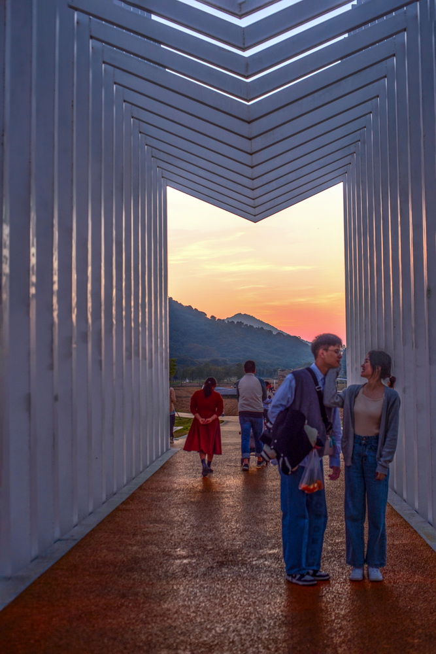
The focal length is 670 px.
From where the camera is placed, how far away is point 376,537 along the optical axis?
17.3ft

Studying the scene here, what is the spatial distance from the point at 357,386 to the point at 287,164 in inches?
297

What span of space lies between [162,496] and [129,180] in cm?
487

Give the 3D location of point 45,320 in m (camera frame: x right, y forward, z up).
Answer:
(-1.59, 6.17, 0.06)

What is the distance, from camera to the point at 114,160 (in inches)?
375

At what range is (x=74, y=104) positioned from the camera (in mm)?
7297

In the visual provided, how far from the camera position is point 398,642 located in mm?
4031

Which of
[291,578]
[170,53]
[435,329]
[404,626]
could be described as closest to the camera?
[404,626]

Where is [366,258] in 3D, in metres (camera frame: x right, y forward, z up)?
(2.56, 11.58, 1.18)

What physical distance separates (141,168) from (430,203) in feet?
19.8

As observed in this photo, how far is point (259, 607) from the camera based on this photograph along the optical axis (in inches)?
183

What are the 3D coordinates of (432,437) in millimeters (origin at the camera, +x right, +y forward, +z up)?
(2234, 6988, -1148)

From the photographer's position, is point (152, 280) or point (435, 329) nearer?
point (435, 329)

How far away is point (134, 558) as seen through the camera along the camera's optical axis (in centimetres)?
590

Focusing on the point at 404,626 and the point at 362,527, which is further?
the point at 362,527

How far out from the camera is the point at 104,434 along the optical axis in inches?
334

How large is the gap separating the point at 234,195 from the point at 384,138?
4.73 metres

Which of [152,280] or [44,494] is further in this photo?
[152,280]

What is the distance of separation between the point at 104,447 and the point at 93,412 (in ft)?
2.36

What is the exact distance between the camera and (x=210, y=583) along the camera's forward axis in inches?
205

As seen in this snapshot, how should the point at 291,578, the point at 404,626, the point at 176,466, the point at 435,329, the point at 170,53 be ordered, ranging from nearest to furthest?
1. the point at 404,626
2. the point at 291,578
3. the point at 435,329
4. the point at 170,53
5. the point at 176,466

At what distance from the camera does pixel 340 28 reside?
25.8 feet

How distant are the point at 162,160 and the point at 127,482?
618cm
